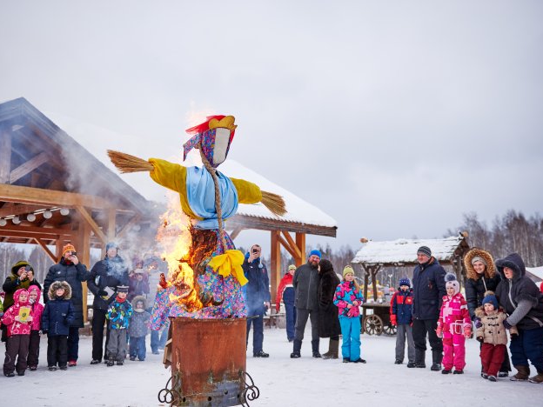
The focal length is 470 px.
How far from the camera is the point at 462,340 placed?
661 cm

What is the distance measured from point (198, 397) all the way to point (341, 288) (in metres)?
5.02

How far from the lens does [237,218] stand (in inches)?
498

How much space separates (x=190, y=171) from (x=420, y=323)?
488cm

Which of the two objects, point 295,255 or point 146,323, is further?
point 295,255

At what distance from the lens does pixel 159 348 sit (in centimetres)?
925

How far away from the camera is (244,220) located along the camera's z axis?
41.9 feet

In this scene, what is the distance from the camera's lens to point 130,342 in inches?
304

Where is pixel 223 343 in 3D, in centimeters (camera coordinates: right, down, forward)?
(-36, 103, 347)

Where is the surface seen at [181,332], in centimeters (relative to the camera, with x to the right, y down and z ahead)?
(-66, 94, 341)

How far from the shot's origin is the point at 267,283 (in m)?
8.70

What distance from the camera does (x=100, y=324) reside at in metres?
7.30

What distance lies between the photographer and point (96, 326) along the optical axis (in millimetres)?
7264

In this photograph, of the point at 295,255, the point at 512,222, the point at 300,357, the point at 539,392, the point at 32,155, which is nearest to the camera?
the point at 539,392

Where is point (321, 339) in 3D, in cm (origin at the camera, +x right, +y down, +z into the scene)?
(120, 327, 1135)

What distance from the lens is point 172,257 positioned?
376cm

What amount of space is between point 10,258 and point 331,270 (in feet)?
217

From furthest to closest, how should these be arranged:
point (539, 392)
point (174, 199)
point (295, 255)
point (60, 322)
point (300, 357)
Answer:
point (295, 255) → point (300, 357) → point (60, 322) → point (539, 392) → point (174, 199)

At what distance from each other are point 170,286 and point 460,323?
4.59 m

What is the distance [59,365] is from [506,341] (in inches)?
238

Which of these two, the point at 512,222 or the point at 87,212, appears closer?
the point at 87,212

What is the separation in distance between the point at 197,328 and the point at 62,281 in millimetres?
4501

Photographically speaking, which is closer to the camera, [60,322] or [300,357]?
[60,322]
